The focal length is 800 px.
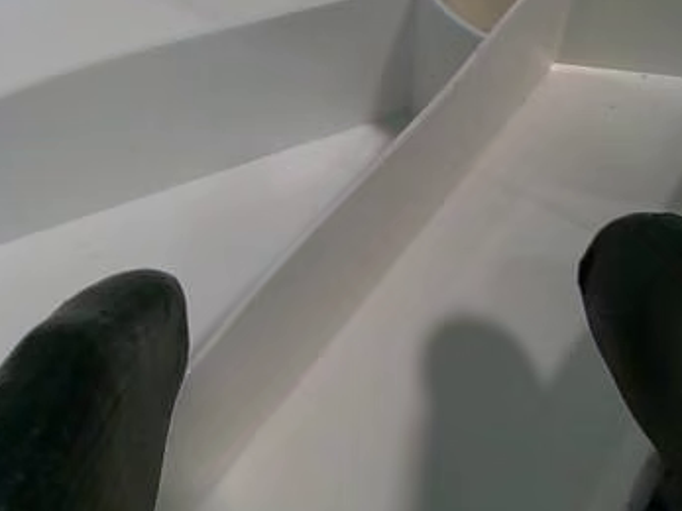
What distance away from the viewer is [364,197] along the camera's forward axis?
133 mm

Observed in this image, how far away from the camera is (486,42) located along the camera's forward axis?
14.9 centimetres

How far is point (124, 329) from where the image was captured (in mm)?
80

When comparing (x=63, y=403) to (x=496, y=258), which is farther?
(x=496, y=258)

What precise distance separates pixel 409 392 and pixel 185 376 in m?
0.04

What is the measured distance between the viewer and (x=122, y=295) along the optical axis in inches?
3.57

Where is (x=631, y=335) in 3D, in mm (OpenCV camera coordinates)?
(33, 9, 92)

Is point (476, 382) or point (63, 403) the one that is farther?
point (476, 382)

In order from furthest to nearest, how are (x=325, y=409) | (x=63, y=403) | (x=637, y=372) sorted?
(x=325, y=409), (x=637, y=372), (x=63, y=403)

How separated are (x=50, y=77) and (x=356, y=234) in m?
0.06

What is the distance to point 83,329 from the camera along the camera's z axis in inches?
3.03

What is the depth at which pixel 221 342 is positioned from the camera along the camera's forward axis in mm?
116

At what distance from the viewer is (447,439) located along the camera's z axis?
13.0cm

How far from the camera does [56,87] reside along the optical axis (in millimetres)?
145

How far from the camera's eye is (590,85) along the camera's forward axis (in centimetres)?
17.6

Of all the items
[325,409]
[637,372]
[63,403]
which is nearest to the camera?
[63,403]

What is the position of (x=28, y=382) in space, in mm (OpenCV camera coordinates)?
(-26, 11, 68)

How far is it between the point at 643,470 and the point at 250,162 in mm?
108

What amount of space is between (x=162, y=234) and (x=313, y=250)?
0.168 feet

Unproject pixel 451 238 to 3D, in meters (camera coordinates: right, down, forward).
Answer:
(0.021, -0.003, 0.154)

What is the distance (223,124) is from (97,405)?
10.6cm
